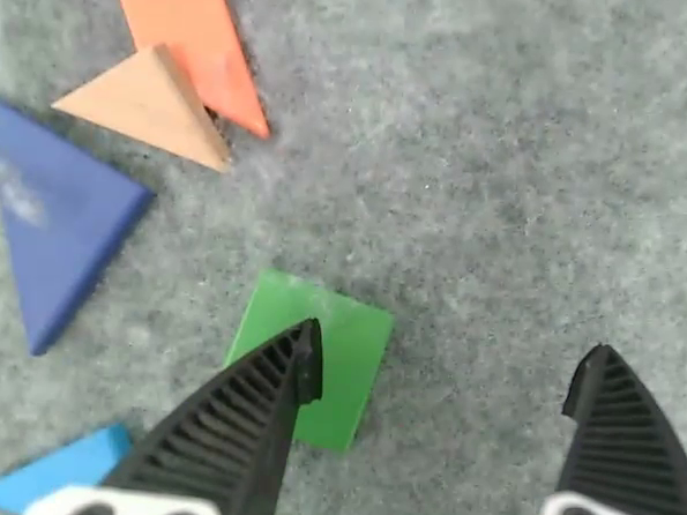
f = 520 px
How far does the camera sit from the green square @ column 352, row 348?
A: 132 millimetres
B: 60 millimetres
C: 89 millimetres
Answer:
A
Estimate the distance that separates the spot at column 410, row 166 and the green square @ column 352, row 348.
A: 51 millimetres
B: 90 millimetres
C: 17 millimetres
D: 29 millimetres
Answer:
A
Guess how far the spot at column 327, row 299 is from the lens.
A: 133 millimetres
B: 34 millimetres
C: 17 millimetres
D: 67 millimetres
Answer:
A
